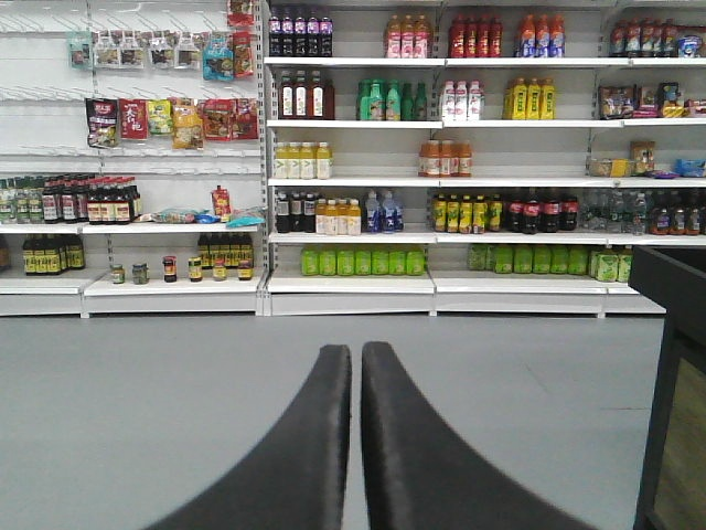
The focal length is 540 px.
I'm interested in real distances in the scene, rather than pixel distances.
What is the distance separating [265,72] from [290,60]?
0.309 m

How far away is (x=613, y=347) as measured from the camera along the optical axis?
2.460 meters

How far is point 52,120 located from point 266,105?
1.150m

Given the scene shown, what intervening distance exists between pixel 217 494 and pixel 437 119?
9.657ft

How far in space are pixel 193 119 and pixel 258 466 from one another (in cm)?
305.3

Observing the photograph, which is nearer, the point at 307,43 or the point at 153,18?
the point at 307,43

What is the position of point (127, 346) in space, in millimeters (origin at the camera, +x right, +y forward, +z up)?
(-1001, 2484, -447)

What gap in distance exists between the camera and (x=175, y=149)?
297.1 centimetres

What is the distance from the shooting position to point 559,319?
2.791 metres

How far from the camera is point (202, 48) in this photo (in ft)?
9.451

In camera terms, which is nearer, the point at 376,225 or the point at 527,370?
the point at 527,370

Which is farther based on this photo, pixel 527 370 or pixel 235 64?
pixel 235 64

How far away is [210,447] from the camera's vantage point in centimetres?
173.3

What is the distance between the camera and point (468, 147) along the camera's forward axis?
287.1 cm

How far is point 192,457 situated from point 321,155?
155.5 centimetres

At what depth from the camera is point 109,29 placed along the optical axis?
2862mm

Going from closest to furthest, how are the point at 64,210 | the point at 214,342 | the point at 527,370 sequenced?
the point at 527,370
the point at 214,342
the point at 64,210

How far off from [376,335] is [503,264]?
86.9cm

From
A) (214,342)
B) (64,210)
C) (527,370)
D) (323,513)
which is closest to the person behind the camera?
(323,513)

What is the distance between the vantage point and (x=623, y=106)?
9.396ft

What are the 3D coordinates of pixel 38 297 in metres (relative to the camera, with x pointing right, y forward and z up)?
(-1.558, 2.767, -0.253)

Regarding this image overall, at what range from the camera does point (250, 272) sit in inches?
114.45

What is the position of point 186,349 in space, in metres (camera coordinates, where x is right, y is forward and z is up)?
(-0.723, 2.444, -0.456)
